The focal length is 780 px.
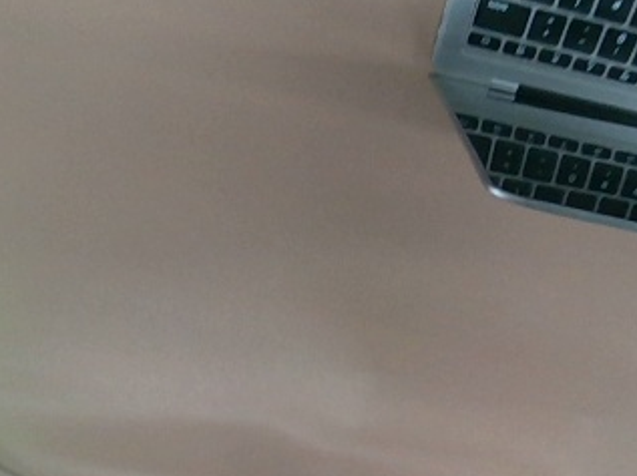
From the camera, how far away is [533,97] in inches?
16.30

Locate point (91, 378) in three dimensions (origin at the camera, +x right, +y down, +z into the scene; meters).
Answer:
(-0.159, 0.099, 0.544)

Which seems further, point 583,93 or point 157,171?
point 157,171

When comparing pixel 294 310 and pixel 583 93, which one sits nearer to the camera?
pixel 583 93

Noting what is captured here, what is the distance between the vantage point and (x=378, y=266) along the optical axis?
0.480 m

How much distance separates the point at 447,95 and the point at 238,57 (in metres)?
0.112

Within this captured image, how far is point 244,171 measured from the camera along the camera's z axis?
45.3cm

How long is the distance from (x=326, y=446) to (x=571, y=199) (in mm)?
374

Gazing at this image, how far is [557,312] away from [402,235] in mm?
115

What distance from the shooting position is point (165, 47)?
16.51 inches

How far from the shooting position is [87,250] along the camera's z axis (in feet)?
1.599

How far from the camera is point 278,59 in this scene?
0.419 metres

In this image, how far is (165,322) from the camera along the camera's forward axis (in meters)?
0.512

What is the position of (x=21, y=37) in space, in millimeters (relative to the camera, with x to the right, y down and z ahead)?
(-156, -105, 422)

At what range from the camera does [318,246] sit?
47.6 centimetres

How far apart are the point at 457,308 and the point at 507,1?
191mm

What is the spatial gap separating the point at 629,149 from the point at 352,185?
6.04 inches

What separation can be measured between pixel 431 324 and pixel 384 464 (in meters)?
0.136

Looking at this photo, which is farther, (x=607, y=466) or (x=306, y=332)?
(x=607, y=466)

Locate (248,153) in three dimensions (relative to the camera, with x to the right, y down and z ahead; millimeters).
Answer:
(-39, -47, 447)

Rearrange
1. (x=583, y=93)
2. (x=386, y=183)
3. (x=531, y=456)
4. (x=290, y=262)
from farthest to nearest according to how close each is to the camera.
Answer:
(x=531, y=456) > (x=290, y=262) > (x=386, y=183) > (x=583, y=93)

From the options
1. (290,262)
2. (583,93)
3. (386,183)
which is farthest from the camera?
(290,262)

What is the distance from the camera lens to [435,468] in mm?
571
